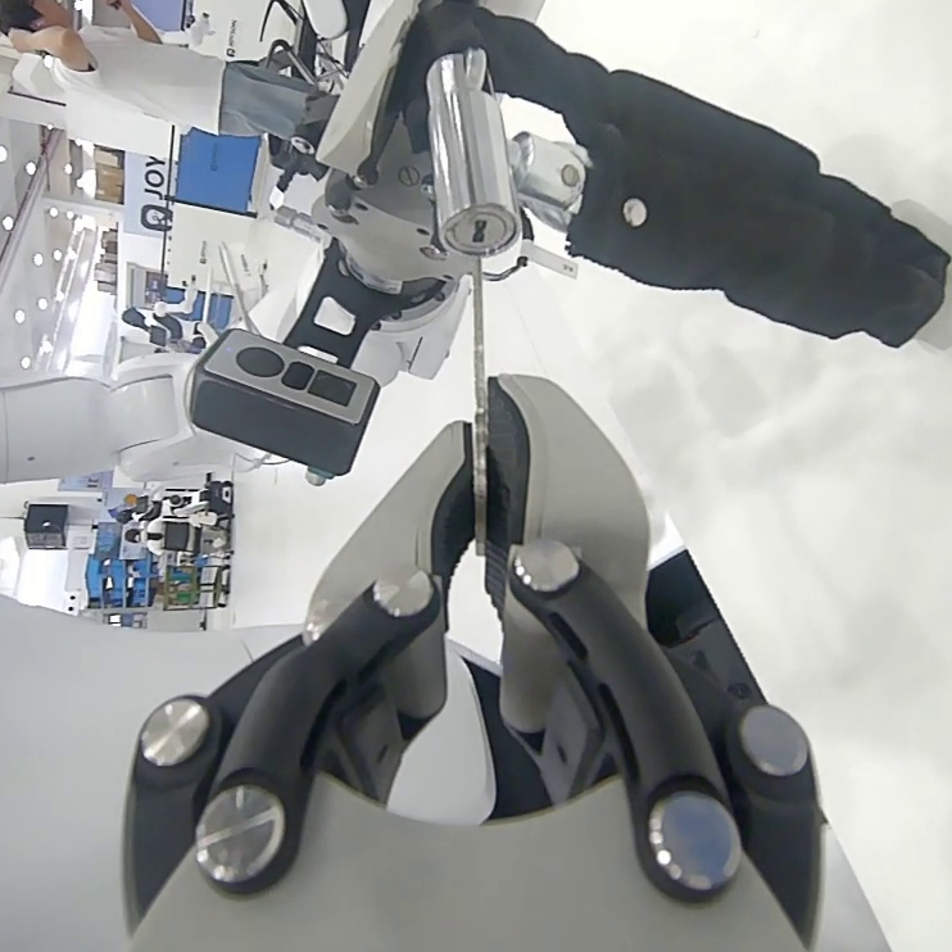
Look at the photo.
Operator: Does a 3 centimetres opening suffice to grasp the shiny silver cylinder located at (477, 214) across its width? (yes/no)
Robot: Yes
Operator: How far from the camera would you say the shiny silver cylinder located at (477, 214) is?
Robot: 13 centimetres
